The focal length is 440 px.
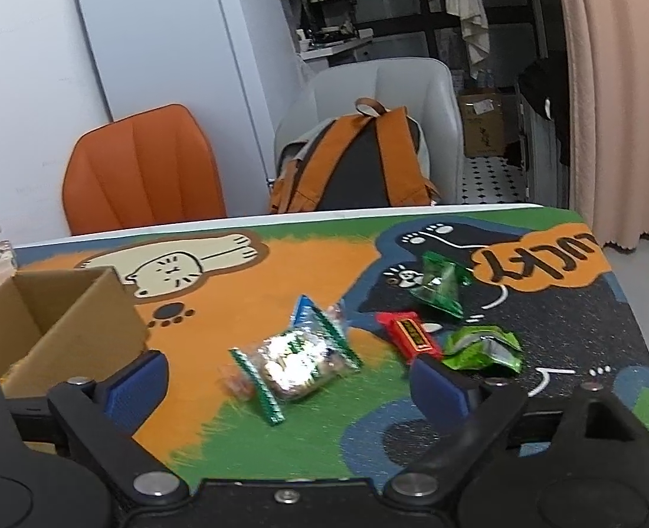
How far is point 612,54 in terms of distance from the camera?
3.836 ft

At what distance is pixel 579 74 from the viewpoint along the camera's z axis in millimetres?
1248

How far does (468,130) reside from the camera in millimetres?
2681

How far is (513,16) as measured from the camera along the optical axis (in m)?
2.59

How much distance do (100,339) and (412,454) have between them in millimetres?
242

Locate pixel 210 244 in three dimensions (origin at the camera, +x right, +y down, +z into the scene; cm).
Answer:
(-15.7, -2.6, 59.5)

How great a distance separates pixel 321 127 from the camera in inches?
38.47

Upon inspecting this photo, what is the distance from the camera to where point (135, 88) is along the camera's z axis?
1188 mm

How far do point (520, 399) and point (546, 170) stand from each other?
184.1 centimetres

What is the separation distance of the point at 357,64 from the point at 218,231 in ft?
2.02

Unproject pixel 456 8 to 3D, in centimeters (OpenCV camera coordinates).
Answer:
(77.1, -141.5, 210.1)

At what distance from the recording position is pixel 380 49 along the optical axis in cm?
297.5

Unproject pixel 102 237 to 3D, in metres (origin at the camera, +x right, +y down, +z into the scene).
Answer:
(-0.396, -0.046, 0.720)

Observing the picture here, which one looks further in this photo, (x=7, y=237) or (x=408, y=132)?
(x=7, y=237)

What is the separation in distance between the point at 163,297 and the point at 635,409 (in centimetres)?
47.8

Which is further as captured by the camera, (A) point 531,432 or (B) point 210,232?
(B) point 210,232

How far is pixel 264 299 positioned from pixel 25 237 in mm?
913

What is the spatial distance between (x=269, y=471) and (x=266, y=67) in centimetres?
116.1

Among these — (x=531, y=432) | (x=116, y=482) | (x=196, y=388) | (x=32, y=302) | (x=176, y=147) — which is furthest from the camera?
(x=176, y=147)

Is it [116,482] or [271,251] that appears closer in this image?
[116,482]

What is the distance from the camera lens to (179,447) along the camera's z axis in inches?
11.41

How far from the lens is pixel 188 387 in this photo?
348mm

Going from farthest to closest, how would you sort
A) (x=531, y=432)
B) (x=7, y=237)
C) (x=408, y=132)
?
(x=7, y=237), (x=408, y=132), (x=531, y=432)
